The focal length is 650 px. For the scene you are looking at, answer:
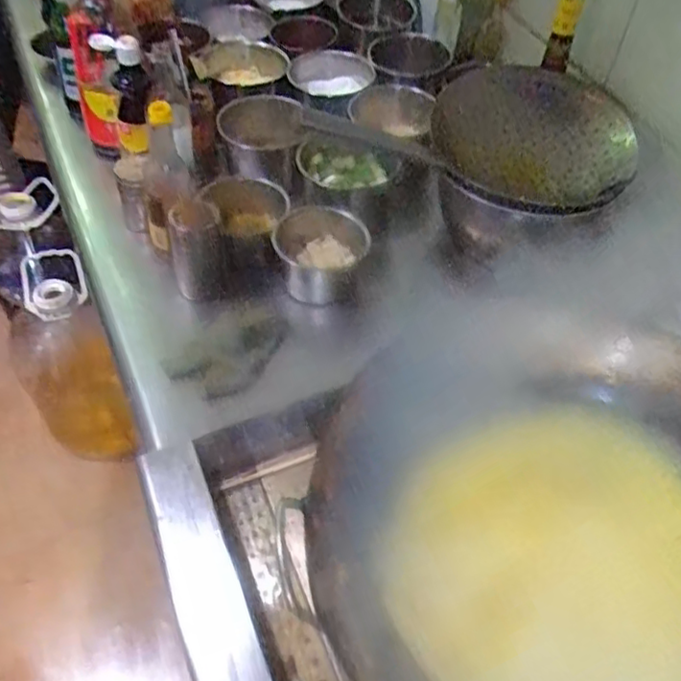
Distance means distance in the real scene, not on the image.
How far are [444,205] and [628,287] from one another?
0.938 ft

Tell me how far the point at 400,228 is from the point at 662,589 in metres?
0.63

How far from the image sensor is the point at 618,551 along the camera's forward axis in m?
0.59

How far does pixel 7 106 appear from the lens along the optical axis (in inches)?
50.08

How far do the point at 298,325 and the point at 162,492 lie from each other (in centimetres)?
30.6

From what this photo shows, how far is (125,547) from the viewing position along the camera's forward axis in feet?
4.98

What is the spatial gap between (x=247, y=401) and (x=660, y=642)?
20.75 inches

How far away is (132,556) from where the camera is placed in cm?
150.0

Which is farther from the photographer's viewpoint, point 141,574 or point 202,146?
point 141,574

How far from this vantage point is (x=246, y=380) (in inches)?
33.62

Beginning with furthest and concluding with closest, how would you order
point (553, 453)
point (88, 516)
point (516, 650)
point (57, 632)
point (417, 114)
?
point (88, 516) > point (57, 632) > point (417, 114) > point (553, 453) > point (516, 650)

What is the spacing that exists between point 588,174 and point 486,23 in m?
0.41

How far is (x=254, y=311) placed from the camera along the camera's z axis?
3.042 feet

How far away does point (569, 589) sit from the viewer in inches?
22.17

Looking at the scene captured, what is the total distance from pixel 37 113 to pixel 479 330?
0.87 m

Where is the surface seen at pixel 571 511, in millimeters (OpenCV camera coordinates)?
(216, 161, 611)

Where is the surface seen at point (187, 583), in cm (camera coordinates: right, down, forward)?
(-15.3, 24.4, 65.4)

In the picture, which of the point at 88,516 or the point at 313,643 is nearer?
the point at 313,643

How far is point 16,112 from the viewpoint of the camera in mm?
1253

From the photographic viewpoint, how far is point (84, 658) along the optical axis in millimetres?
1392

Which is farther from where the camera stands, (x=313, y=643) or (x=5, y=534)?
(x=5, y=534)

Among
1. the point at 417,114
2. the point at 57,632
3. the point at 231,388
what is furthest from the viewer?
the point at 57,632

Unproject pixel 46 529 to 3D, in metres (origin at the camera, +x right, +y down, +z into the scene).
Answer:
(-0.692, 0.446, 1.534)
